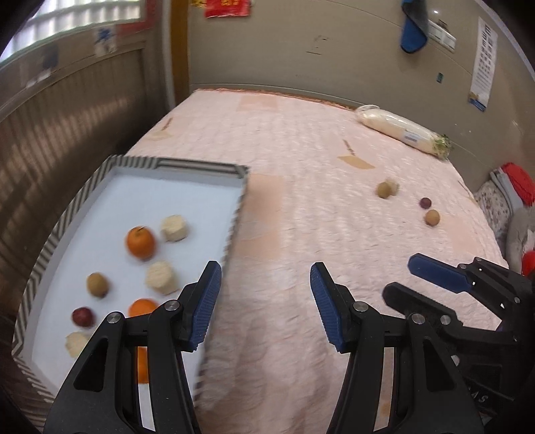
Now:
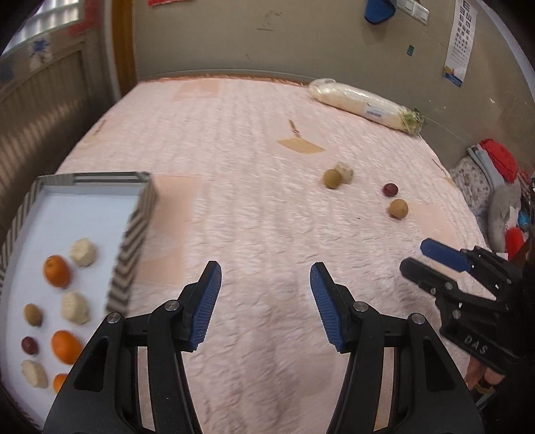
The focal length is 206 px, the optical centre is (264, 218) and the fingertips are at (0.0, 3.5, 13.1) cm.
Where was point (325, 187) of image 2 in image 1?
[378, 196]
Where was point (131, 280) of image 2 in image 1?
[230, 255]
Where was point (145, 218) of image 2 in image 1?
[243, 204]
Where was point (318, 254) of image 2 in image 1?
[378, 245]
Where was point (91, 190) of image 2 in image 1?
[176, 176]
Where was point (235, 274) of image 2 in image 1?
[321, 254]
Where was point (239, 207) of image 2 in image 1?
[319, 205]
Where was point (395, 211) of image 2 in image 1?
[429, 218]
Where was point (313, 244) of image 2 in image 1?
[374, 237]
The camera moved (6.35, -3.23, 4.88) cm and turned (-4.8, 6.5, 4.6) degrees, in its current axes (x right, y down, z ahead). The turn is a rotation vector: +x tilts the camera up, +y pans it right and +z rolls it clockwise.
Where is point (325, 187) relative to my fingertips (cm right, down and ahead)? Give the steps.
In image 1: (378, 196)
Lens distortion: too large to triangulate
Depth ≈ 25.3 cm
Right of the camera ≈ 7.7 cm
Down from the camera ≈ -4.0 cm
Offset = (right, down, depth) - fingertips = (7.7, -4.0, 25.3) - (0.0, 3.5, 13.1) = (7.7, -7.5, 12.2) cm
Between the fingers? no
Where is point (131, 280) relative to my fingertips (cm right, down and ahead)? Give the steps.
In image 1: (230, 255)
Lens distortion: too large to triangulate
Depth ≈ 14.6 cm
Right of the camera ≈ -11.6 cm
Down from the camera ≈ 5.5 cm
Offset = (right, down, depth) - fingertips = (-11.6, 5.5, 14.6) - (0.0, 3.5, 13.1) = (-11.6, 2.0, 1.5) cm
Between the fingers? no
